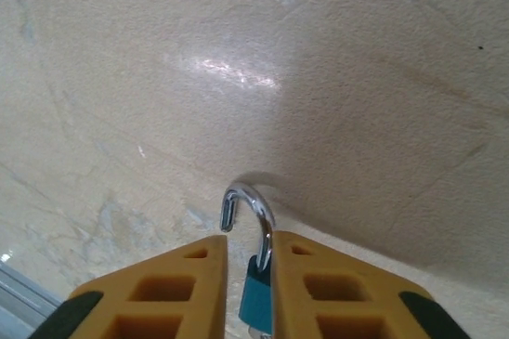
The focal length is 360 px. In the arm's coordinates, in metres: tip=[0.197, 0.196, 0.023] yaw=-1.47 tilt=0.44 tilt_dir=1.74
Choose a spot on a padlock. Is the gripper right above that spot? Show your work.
Padlock: pixel (254, 299)
Spot straight below the gripper: (270, 232)
Error right in the picture ≈ -0.001 m
Error up in the picture ≈ -0.018 m
Picture right, in the arm's axes = (cos(yaw), sin(yaw)) = (cos(-1.47), sin(-1.47)) = (0.101, -0.995)
Picture up, in the arm's axes = (-sin(yaw), cos(yaw)) = (0.995, 0.101)
Move = error right × picture right + error up × picture up = -0.001 × (0.101, -0.995) + (-0.018) × (0.995, 0.101) = (-0.018, -0.001) m
New position = tip + move = (0.197, 0.196) + (-0.018, -0.001) = (0.179, 0.195) m
Length of the move = √((-0.018)² + (-0.001)²) = 0.018 m
Lined up (within 0.02 m)? 0.018 < 0.02, so yes
